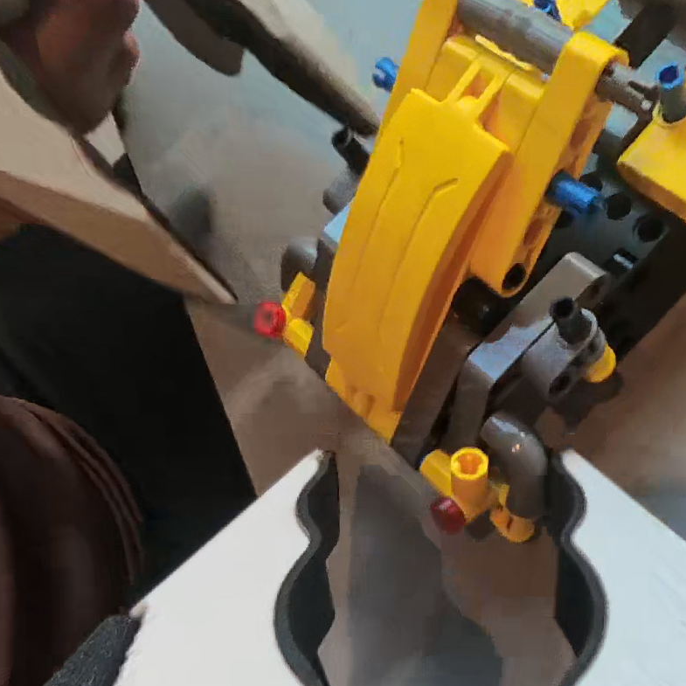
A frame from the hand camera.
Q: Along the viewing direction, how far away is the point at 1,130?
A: 0.174 m
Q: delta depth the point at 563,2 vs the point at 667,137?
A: 0.026 m
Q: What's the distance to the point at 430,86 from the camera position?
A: 0.139 m
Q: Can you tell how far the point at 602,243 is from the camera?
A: 0.137 m
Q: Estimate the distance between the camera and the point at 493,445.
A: 0.128 m
